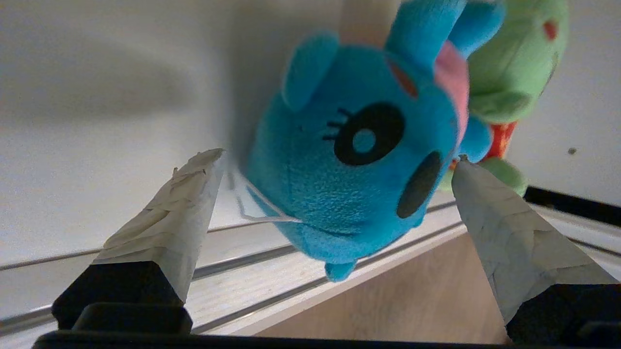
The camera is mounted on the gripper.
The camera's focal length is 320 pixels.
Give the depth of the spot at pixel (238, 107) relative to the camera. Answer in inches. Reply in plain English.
Looking through the camera, the spot at pixel (238, 107) is about 6.7 inches away.
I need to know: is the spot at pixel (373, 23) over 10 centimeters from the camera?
yes
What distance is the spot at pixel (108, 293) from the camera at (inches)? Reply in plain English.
The spot at pixel (108, 293) has a depth from the camera of 2.8 inches.
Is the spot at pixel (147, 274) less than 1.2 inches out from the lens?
no
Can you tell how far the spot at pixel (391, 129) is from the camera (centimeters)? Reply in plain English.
The distance between the lens and the spot at pixel (391, 129) is 13.5 centimeters.
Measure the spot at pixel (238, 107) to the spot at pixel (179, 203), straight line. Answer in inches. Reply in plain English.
The distance separating the spot at pixel (238, 107) and the spot at pixel (179, 203) is roughly 3.4 inches.
